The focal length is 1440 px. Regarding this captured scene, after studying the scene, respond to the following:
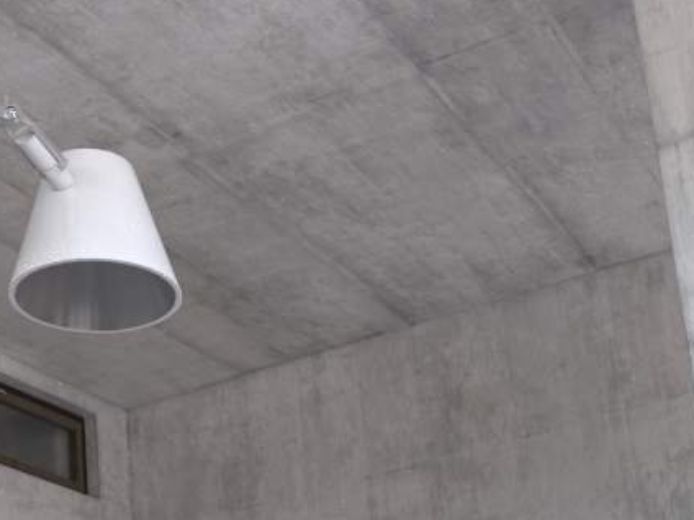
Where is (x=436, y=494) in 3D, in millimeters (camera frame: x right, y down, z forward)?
(529, 1416, 8777)

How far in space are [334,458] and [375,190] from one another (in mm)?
2148

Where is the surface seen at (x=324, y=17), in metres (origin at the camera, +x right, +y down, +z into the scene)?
(-0.07, -1.00, 6.55)

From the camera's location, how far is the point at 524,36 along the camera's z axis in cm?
673

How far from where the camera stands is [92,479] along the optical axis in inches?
383

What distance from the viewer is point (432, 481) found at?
28.9ft

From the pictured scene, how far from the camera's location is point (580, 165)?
7728 millimetres

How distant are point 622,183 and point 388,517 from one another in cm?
254

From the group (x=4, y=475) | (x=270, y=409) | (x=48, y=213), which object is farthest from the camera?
(x=270, y=409)

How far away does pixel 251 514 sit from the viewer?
9392 mm

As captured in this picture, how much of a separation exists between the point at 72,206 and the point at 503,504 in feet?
16.6

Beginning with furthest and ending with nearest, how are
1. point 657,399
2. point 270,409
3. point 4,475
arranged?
point 270,409 > point 4,475 > point 657,399

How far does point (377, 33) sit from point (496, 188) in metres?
1.50

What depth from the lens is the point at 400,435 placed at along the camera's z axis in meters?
9.06

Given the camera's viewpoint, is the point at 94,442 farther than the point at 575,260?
Yes

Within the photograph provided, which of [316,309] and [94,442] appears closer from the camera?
[316,309]

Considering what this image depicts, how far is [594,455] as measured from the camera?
27.4 ft

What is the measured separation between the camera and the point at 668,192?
4.90 metres

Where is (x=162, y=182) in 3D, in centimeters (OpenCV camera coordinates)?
(-90, -36, 764)

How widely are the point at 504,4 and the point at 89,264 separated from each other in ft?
10.3

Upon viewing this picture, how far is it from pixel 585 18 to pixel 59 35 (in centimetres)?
224

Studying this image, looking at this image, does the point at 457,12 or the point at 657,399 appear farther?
the point at 657,399

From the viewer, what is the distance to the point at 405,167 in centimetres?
764
